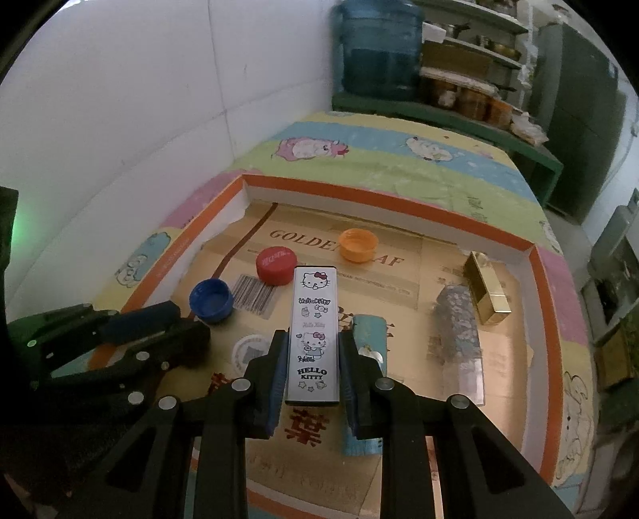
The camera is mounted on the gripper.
For a two-finger grasp, how wide is the orange cap at <358, 244>? Answer: 0.031 metres
What's the grasp width for the white flat box at <314, 335>? Answer: 0.024 metres
I need the actual distance from the orange cap at <358, 244> to the tray at <399, 256>, not the on-screen one. Answer: 0.037 metres
